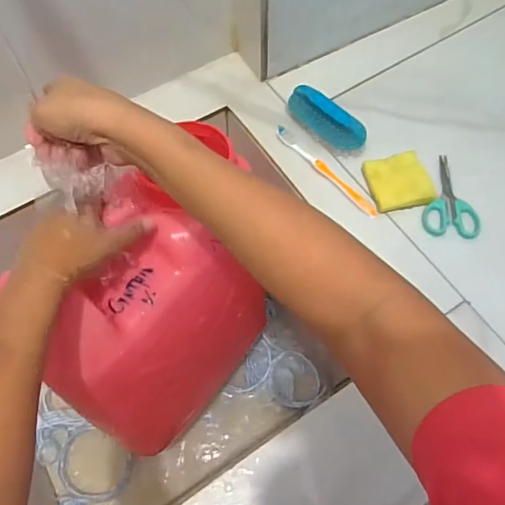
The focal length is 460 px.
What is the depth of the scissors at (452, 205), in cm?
58.9
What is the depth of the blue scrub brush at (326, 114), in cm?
62.1
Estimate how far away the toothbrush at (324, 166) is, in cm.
60.0
